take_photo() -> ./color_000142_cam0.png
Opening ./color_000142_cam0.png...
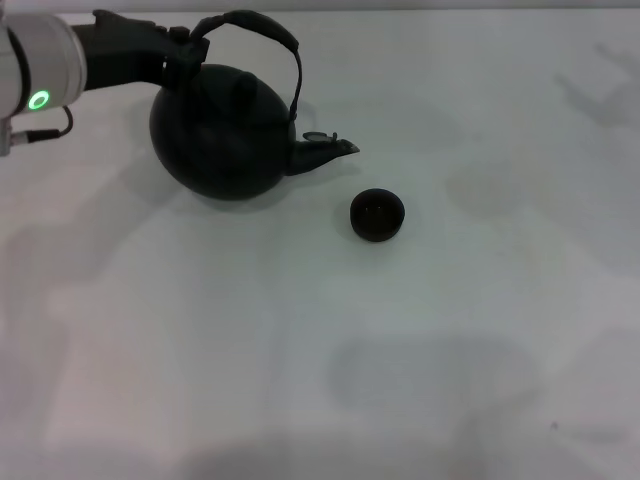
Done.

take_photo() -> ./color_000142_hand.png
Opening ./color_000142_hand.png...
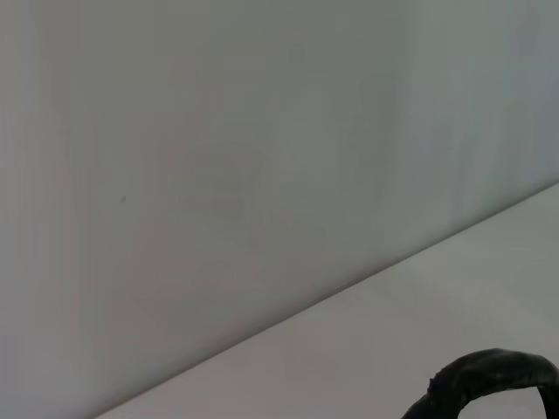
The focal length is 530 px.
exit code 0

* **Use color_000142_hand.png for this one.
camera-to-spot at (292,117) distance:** 37.9cm
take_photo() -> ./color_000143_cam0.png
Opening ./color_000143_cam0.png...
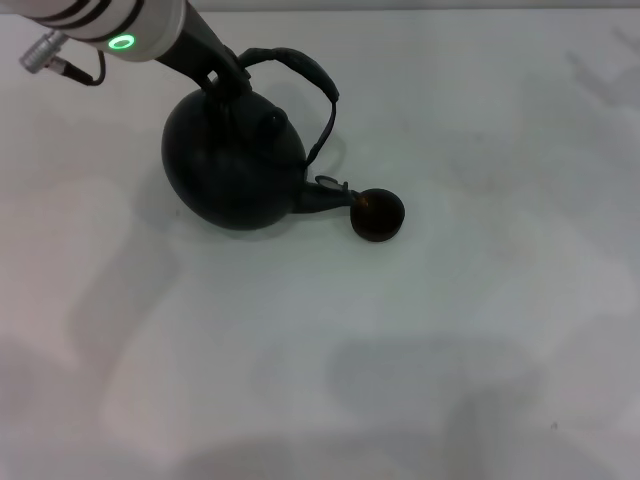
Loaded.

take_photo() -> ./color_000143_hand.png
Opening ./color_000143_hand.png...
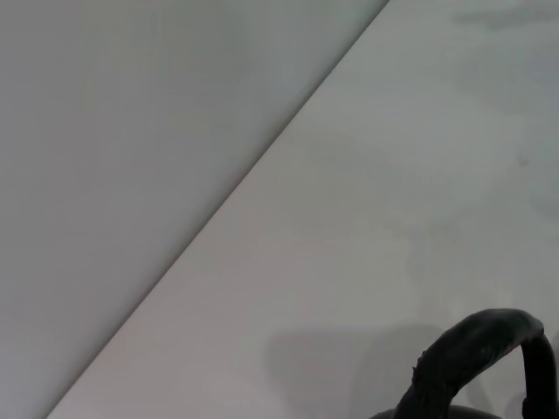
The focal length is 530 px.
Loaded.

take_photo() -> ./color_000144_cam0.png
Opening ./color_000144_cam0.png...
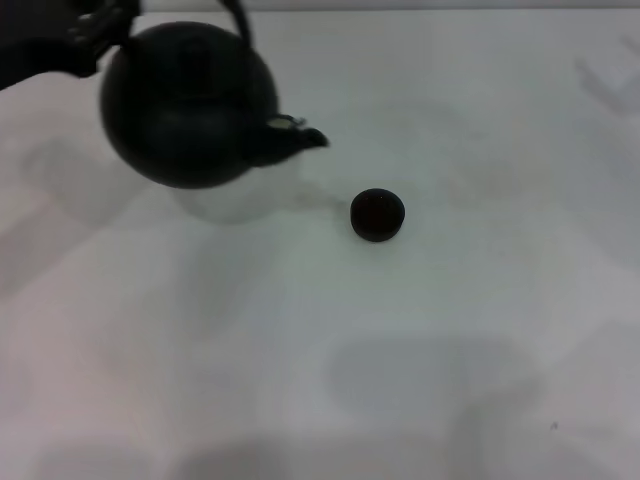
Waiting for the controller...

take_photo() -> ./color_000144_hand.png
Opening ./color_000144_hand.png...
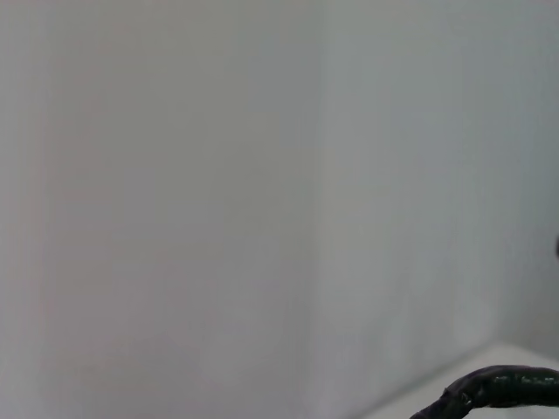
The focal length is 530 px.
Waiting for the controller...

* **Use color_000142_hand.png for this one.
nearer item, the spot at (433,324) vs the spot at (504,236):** The spot at (433,324)
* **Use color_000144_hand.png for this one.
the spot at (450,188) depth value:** 66.6cm
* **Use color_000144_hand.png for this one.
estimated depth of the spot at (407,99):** 57.4cm
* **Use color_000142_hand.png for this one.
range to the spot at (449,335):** 44.8cm
